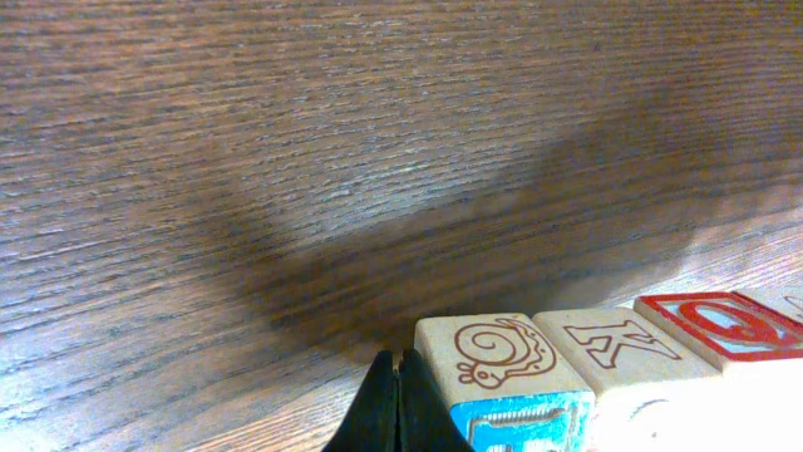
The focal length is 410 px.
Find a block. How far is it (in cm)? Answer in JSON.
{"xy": [517, 394], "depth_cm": 7.6}
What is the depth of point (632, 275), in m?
0.136
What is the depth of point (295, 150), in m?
0.080
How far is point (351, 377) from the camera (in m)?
0.100
